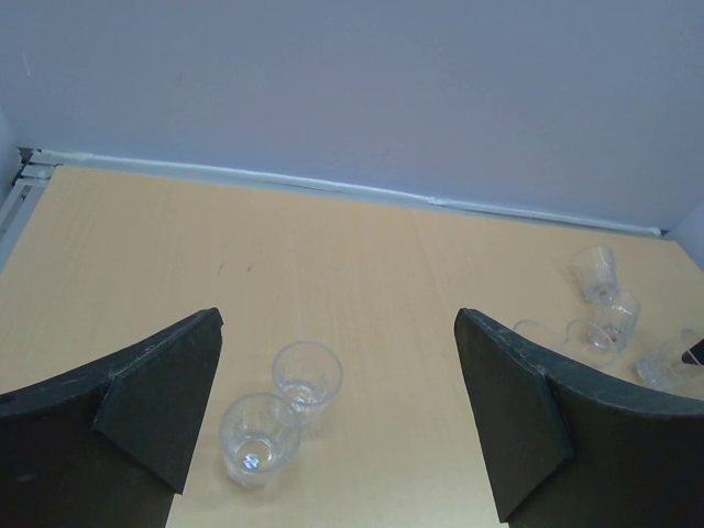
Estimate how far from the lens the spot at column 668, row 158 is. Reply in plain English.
The photo places the spot at column 668, row 158 at a depth of 76.1 cm.
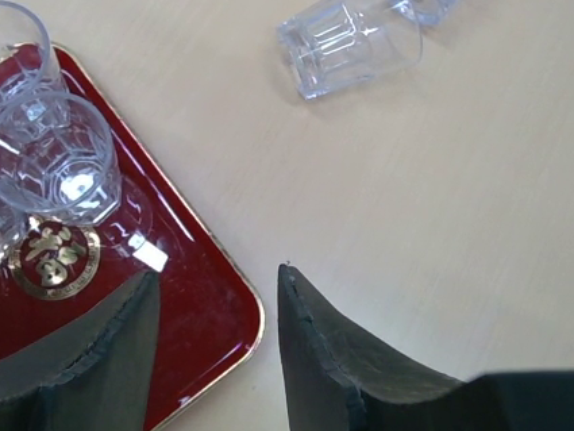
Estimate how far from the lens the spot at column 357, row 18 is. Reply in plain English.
The photo places the spot at column 357, row 18 at a depth of 31.5 cm.
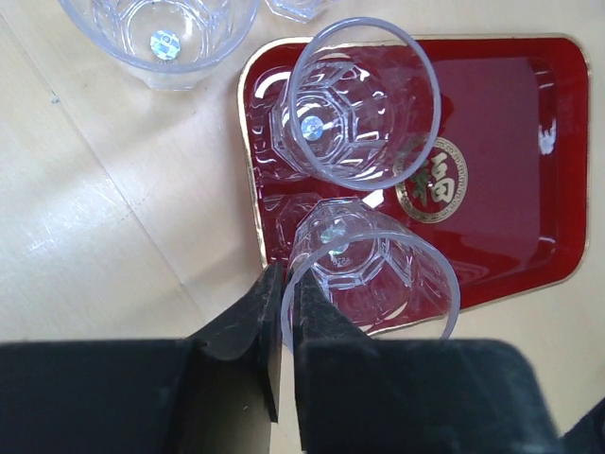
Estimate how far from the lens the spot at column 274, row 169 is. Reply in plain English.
The photo places the spot at column 274, row 169 at a depth of 19.4 cm.
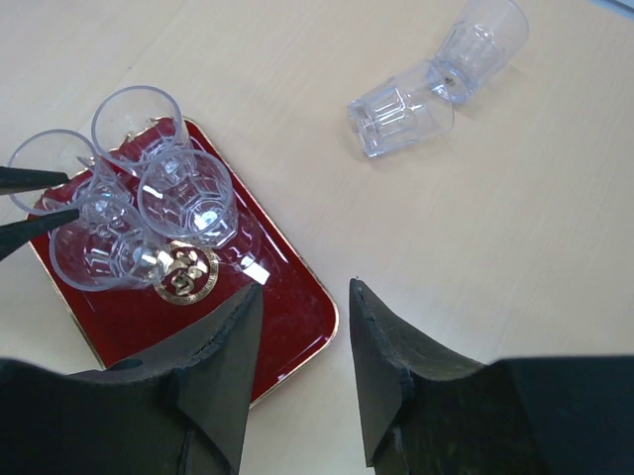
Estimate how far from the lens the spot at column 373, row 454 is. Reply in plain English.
The photo places the spot at column 373, row 454 at a depth of 8.4 cm.
